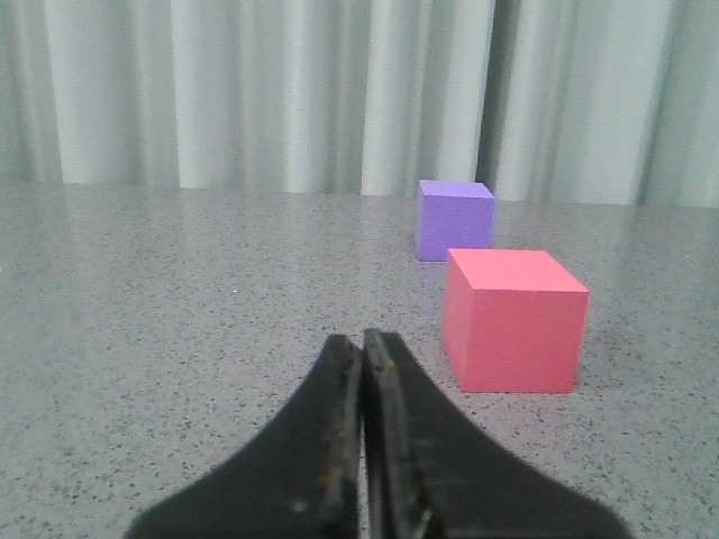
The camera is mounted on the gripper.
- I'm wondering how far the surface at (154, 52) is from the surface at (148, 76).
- The surface at (148, 76) and the surface at (154, 52) are 3.1 centimeters apart.
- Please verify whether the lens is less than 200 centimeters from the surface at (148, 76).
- Yes.
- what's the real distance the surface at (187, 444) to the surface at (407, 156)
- The distance separating the surface at (187, 444) and the surface at (407, 156) is roughly 53.0 centimeters.
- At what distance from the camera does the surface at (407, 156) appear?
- The estimated depth of the surface at (407, 156) from the camera is 71.8 centimeters.
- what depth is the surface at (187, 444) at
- The photo places the surface at (187, 444) at a depth of 25.0 centimeters.
